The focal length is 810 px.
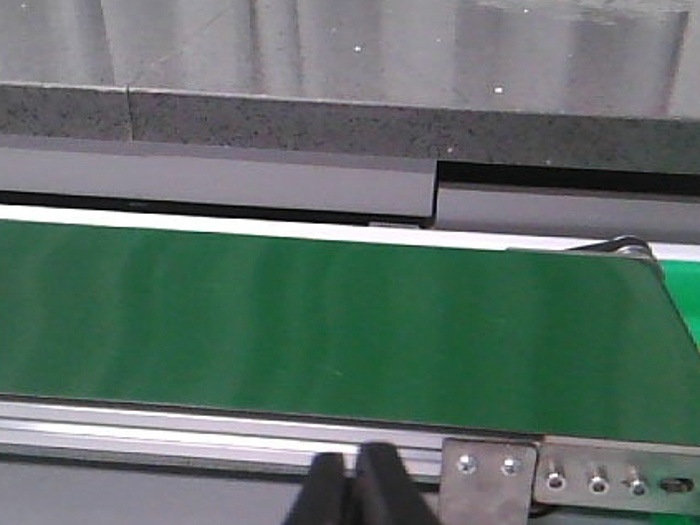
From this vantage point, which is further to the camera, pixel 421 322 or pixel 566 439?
pixel 421 322

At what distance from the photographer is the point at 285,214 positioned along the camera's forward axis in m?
0.626

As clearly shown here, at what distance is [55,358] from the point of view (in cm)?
32.6

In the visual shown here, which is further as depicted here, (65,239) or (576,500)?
(65,239)

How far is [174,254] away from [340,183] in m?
0.221

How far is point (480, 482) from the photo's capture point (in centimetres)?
29.0

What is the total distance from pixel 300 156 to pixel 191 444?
0.333 metres

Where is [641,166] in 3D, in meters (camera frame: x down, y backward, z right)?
(-0.066, -0.564, 0.202)

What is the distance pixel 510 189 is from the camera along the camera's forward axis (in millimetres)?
598

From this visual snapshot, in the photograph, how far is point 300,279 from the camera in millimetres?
390

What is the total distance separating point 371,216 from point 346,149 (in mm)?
61

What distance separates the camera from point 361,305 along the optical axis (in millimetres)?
368

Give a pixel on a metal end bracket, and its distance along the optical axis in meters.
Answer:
(634, 481), 0.281 meters

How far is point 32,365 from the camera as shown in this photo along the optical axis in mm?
322

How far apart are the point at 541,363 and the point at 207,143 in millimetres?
345

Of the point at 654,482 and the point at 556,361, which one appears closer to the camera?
the point at 654,482

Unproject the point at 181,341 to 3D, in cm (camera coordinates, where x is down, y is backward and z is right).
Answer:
(3.3, -33.9, -7.1)

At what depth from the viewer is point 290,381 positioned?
0.315 meters
